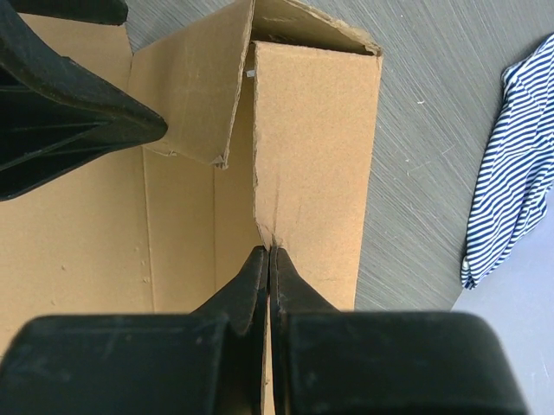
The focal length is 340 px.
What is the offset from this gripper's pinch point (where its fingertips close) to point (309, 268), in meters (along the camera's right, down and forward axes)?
(0.019, 0.008, 0.006)

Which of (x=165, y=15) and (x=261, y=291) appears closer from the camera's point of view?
(x=261, y=291)

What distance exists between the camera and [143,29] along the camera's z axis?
0.252 meters

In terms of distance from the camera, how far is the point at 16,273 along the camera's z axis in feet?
0.820

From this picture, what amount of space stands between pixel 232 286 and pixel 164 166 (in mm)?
213

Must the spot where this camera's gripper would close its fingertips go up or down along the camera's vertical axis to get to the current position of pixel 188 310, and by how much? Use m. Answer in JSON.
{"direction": "down", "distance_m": 0.080}

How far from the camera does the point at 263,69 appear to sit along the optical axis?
0.119m

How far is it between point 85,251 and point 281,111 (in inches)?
8.72

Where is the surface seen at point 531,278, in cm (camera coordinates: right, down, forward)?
(45.5, 11.8, 59.0)

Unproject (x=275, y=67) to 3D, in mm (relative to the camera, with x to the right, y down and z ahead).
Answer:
(1, -51, 121)

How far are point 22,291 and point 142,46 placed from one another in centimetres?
20.7

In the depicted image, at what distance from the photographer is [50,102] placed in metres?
0.108

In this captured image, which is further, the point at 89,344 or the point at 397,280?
the point at 397,280

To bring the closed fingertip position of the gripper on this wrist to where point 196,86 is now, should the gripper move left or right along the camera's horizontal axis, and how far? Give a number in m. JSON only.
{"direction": "left", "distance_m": 0.030}

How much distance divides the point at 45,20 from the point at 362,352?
0.929 ft

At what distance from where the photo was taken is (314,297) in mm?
88

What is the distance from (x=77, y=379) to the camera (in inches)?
1.21

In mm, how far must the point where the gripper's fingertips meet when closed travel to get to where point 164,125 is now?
78

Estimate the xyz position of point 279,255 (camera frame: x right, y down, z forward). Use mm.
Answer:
(3, 17, 129)

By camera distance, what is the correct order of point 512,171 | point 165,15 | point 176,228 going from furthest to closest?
point 512,171, point 176,228, point 165,15

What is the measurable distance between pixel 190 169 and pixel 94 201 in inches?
3.18

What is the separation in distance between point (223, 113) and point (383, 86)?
314 mm

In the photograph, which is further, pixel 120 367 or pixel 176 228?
pixel 176 228

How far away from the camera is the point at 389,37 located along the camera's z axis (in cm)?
36.6

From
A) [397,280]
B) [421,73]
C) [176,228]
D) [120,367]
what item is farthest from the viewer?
[397,280]

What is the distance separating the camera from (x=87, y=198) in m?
0.264

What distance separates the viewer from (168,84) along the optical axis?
0.171 m
